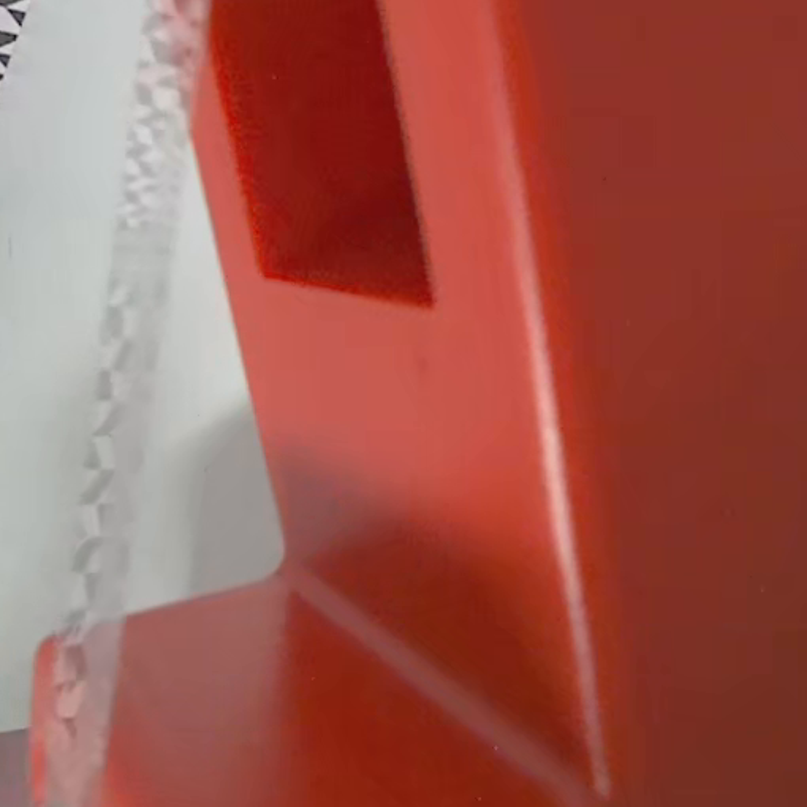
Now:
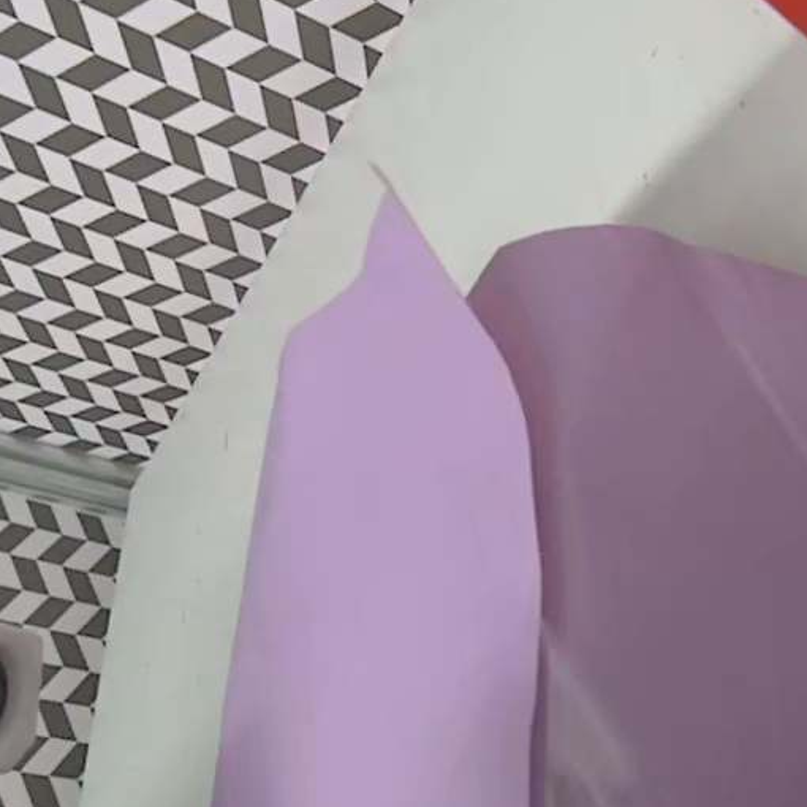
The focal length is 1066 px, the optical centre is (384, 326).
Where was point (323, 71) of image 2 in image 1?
out of view
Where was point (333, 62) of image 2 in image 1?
out of view
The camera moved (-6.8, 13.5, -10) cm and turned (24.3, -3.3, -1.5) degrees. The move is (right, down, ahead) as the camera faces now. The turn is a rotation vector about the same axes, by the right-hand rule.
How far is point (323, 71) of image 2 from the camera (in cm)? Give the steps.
Match in image 1: out of view, so can't triangulate
Estimated depth ≈ 58.5 cm
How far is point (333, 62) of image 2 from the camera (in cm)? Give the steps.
Match in image 1: out of view, so can't triangulate
Estimated depth ≈ 58.0 cm
